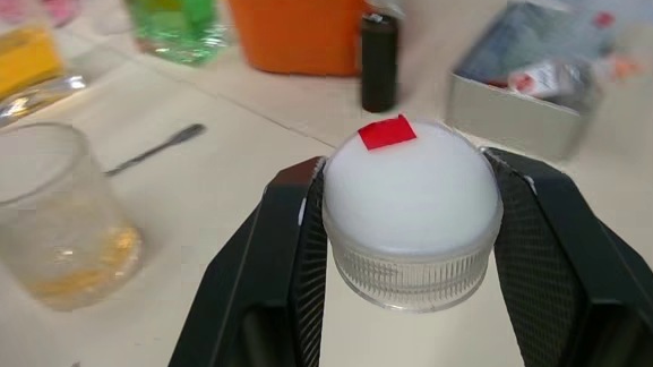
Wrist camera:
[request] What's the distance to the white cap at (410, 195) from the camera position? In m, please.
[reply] 0.081 metres
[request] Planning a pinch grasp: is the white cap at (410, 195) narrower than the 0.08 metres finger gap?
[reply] yes
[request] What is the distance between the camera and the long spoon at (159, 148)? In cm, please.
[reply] 38.6 centimetres
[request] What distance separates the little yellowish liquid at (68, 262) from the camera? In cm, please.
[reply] 25.3 centimetres
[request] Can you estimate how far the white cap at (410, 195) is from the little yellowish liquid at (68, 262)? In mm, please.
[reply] 255 millimetres
